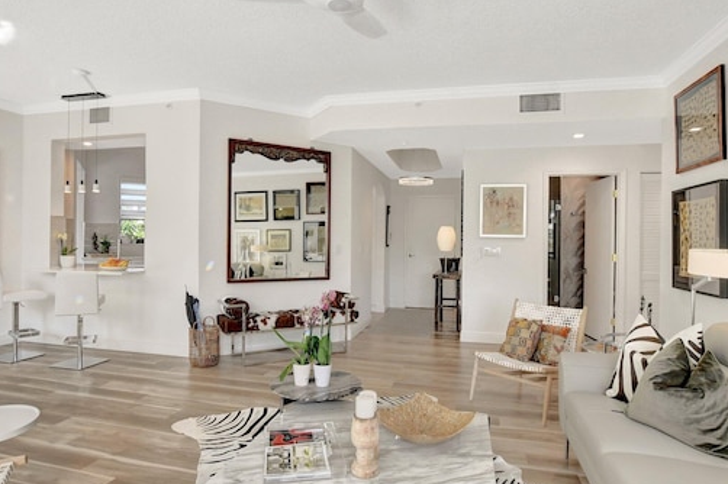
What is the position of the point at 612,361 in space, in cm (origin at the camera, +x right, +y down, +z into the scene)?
(143, 69, 262)

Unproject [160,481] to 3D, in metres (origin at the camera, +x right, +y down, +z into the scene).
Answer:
(-1.05, 1.23, 2.36)

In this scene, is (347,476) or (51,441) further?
(51,441)

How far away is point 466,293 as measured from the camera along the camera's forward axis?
569cm

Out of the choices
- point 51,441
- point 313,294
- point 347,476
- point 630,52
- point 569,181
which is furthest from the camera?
point 569,181

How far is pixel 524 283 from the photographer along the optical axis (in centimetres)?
554

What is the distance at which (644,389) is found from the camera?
6.89 ft

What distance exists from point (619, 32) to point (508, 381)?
115 inches

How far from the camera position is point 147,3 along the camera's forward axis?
9.95 feet

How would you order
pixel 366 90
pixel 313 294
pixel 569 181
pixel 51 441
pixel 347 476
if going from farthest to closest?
pixel 569 181, pixel 313 294, pixel 366 90, pixel 51 441, pixel 347 476

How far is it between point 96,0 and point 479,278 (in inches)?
181

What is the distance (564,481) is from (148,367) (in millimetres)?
3762

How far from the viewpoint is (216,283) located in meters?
4.94

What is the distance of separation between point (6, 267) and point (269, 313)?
3.13 meters

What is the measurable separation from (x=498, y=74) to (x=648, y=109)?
140 centimetres

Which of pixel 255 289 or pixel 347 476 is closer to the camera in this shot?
pixel 347 476

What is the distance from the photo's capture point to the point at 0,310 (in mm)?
5290

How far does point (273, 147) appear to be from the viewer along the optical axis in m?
5.21

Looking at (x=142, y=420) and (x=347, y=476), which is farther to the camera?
(x=142, y=420)

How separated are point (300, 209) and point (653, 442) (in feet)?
14.0

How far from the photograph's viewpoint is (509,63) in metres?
3.91

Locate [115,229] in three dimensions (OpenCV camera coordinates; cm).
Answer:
(-400, -20, 744)

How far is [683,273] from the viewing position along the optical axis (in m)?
3.58
